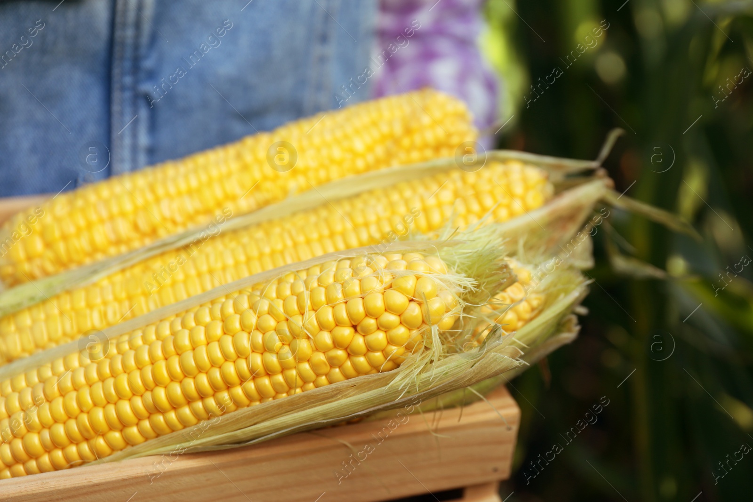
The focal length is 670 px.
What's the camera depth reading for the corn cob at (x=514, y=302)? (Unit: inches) 11.6 inches.
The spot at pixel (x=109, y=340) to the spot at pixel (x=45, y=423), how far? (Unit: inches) 1.7 inches.
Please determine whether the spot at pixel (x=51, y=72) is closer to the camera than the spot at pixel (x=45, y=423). Nope.
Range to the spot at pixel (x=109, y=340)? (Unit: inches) 11.9 inches.
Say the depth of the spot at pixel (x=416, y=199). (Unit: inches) 13.8 inches.
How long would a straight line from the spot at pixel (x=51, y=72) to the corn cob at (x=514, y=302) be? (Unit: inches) 12.6 inches.
